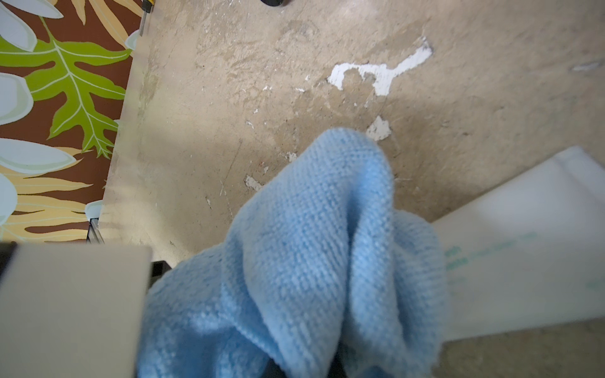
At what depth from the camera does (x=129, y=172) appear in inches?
15.42

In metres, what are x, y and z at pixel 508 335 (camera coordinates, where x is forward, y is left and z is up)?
(0.085, -0.084, -0.055)

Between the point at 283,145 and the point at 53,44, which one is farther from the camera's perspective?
the point at 53,44

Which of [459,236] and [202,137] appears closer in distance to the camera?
[459,236]

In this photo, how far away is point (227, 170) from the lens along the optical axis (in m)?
0.21

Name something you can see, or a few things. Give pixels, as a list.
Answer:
- bunched blue microfibre cloth [311, 245]

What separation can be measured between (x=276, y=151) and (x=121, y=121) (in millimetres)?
481

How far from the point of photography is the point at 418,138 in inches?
4.42

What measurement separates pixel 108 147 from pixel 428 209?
0.67 metres

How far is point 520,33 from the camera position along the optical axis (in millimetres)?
93

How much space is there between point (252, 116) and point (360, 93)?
0.337ft

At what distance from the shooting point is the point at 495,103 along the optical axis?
0.10 metres

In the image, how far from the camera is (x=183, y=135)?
27.4cm

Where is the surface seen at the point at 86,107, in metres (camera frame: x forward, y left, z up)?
(0.462, 0.469, 0.165)

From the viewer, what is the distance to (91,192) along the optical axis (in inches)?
19.72

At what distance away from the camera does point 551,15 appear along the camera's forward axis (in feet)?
0.29

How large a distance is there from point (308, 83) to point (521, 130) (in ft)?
0.41

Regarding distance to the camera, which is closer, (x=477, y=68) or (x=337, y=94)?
(x=477, y=68)
